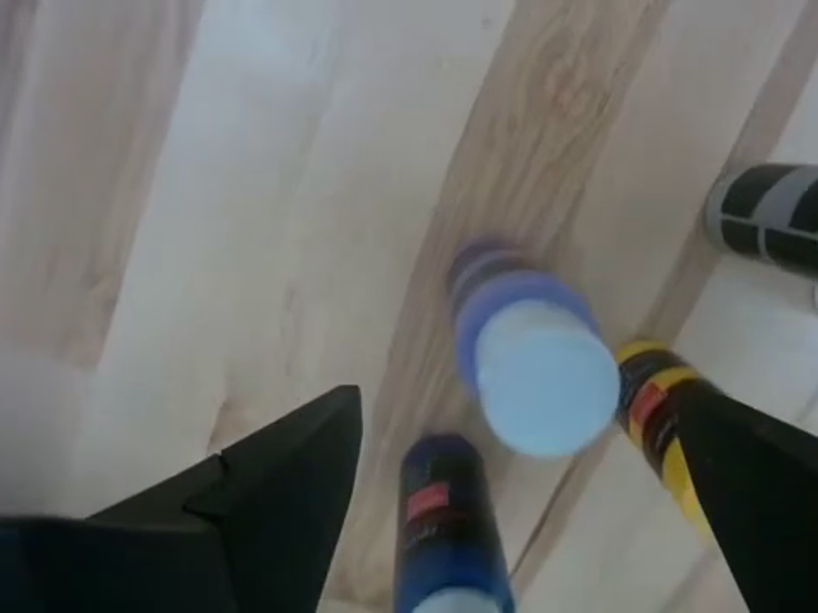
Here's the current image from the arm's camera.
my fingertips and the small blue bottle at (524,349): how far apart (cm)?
About 1.6 centimeters.
